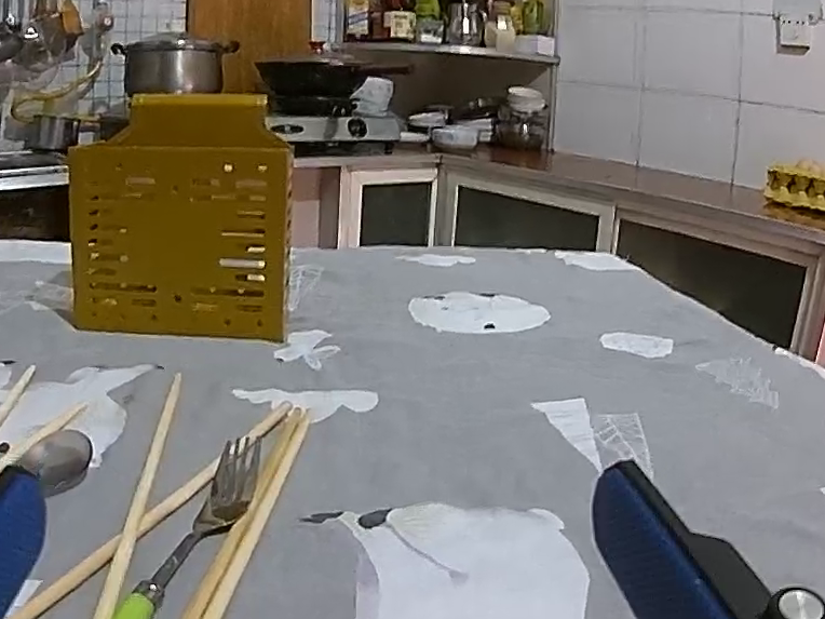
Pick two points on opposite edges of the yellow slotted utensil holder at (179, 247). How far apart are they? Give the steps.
Physical size ≈ 15.3 cm
Edges: (69, 215), (289, 218)
Size in pixels = √((289 - 69)² + (218 - 215)²) = 220 px
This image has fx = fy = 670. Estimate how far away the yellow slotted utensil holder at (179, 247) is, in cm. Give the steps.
Depth = focal length · physical size / size in pixels = 670 · 15.3 / 220 = 46.6 cm
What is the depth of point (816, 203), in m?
1.158
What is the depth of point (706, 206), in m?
1.148
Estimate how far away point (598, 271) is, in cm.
64.5
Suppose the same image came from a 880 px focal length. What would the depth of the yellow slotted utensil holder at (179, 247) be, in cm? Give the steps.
Depth = focal length · physical size / size in pixels = 880 · 15.3 / 220 = 61.2 cm
